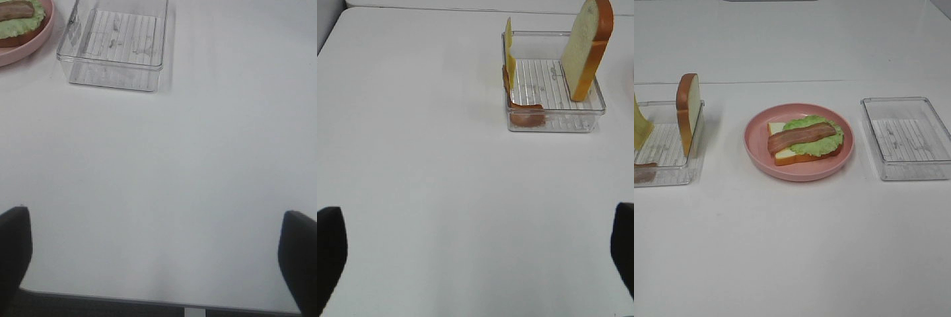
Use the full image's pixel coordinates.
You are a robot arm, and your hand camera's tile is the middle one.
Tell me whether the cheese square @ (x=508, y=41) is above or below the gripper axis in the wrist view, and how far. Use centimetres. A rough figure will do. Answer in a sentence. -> That's 3 centimetres up, gripper frame.
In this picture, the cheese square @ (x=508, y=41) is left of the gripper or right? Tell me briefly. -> Right, as far as I can tell.
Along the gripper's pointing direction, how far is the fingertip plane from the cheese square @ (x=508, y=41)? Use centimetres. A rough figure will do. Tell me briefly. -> Estimated 43 centimetres.
